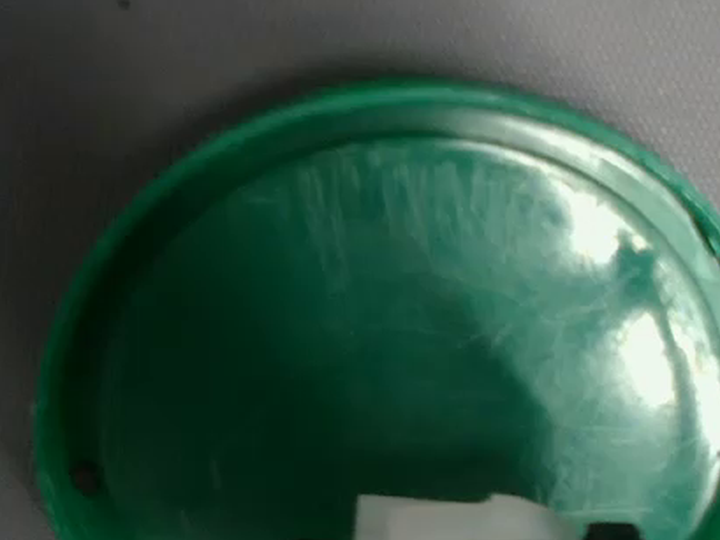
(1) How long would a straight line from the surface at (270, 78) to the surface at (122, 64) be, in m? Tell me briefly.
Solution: About 0.063 m, straight-line.
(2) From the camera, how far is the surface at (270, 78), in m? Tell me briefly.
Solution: Roughly 0.114 m from the viewpoint.
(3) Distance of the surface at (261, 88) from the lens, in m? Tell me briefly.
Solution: 0.113 m, roughly.
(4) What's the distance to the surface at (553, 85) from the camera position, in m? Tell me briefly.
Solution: Close to 0.110 m.
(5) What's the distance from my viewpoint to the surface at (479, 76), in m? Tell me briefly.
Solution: 0.111 m from the camera.
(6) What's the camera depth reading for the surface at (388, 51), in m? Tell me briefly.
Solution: 0.113 m or so.
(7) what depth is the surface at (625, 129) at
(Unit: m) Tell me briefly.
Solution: About 0.108 m from the camera.
